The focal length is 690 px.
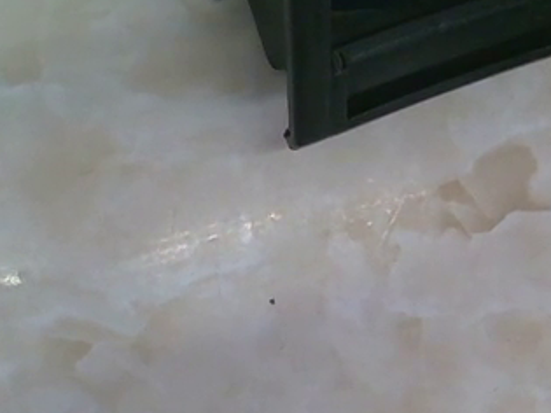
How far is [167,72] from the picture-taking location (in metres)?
0.211

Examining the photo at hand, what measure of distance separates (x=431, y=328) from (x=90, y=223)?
4.56 inches

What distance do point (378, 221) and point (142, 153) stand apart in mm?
78

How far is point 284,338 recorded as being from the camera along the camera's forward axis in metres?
0.218

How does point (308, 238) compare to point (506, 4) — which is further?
point (308, 238)

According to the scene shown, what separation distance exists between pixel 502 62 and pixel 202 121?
9.1 cm

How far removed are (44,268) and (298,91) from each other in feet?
0.295

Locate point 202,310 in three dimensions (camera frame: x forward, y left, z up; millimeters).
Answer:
(212, 22, -32)

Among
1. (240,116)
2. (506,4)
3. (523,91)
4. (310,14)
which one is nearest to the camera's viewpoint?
(310,14)

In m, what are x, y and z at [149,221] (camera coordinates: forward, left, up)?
(0.209, 0.037, -0.005)

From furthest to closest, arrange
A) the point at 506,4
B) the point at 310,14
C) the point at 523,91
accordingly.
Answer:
1. the point at 523,91
2. the point at 506,4
3. the point at 310,14

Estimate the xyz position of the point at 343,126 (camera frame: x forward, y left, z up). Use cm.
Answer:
(18.9, -1.9, 2.1)

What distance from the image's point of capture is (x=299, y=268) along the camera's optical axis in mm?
219

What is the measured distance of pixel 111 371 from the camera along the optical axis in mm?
205

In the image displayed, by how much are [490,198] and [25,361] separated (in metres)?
0.159

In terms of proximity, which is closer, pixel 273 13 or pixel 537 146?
pixel 273 13

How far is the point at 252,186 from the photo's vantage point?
21.6 cm

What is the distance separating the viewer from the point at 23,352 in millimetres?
199

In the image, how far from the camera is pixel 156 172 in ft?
0.688

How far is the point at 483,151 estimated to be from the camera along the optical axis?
0.236 m

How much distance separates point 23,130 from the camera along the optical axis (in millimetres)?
201

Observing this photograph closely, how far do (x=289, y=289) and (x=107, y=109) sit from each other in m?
0.077

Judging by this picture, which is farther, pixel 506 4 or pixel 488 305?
pixel 488 305
